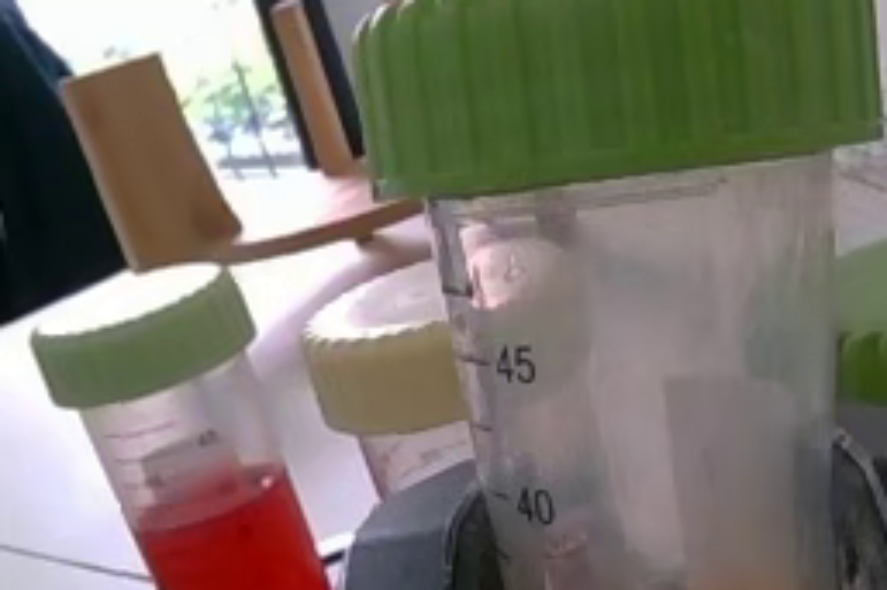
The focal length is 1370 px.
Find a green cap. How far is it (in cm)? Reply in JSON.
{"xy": [619, 67], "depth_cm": 7.6}
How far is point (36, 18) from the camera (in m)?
1.088
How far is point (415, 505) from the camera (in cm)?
9.5
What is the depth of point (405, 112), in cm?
8.2
